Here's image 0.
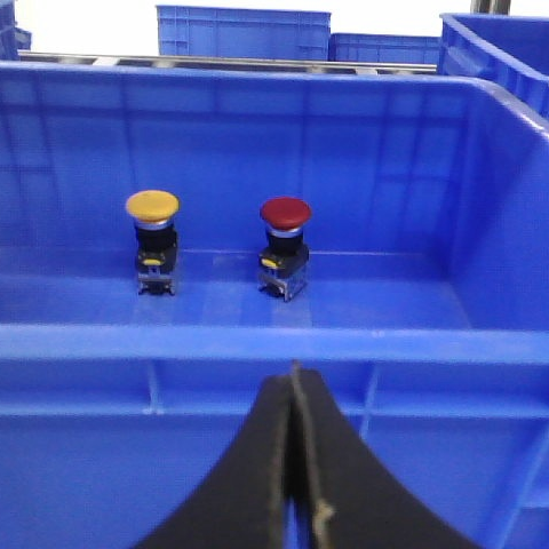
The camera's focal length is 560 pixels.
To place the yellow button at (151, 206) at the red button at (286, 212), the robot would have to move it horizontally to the right in the image.
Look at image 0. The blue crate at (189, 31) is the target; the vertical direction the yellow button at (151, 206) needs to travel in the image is up.
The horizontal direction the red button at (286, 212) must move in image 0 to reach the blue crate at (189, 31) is left.
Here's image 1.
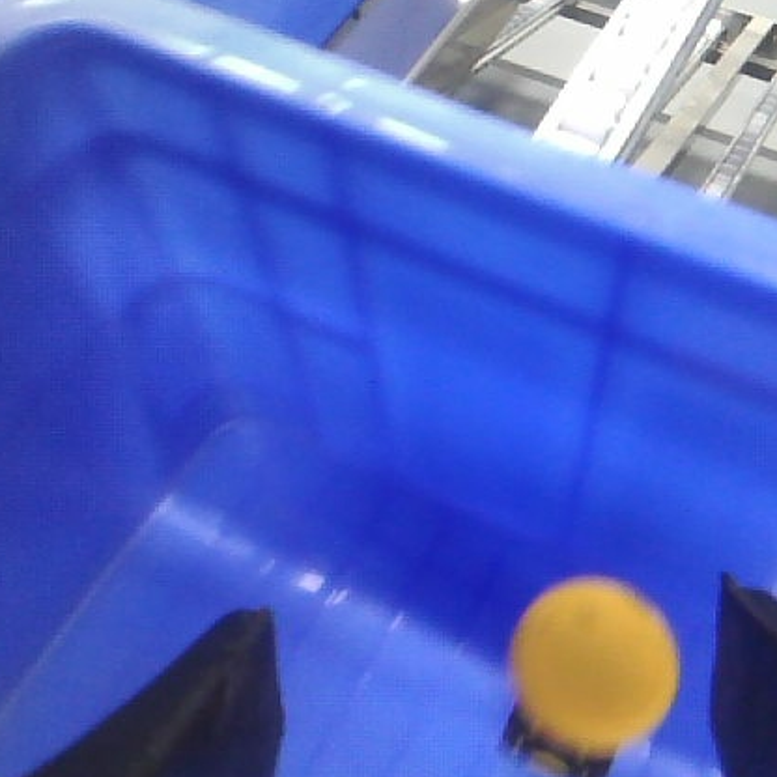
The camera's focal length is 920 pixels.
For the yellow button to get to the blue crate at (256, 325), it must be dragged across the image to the left.
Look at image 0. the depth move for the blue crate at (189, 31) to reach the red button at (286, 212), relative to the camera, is closer
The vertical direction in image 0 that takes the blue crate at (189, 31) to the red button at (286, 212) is down.
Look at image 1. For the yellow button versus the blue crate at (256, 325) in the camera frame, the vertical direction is down.
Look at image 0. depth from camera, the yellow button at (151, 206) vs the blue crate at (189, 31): closer
